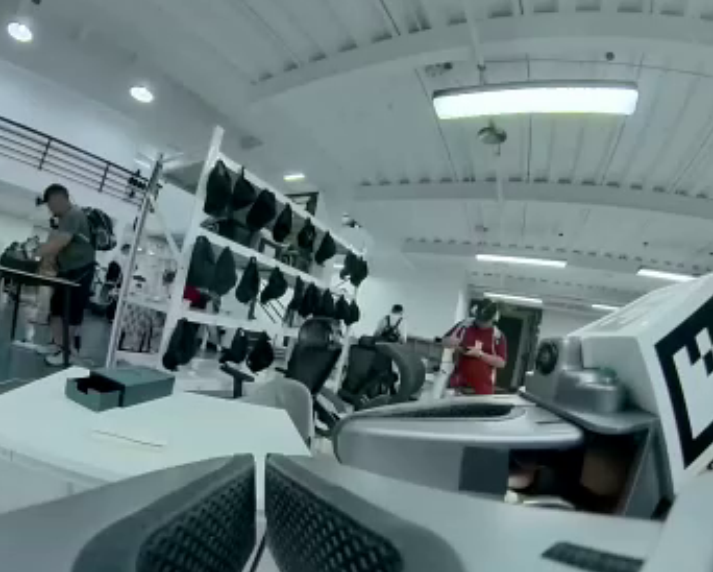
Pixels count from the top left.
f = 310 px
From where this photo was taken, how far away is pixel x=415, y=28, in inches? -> Approximately 67.1 in
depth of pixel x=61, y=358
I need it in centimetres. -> Approximately 173.1 cm
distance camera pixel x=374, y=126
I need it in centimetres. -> Approximately 277.9 cm
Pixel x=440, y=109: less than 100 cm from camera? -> Nope
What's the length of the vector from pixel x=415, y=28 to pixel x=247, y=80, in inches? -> Approximately 54.0 in
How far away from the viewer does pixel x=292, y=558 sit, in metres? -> Approximately 0.082 m
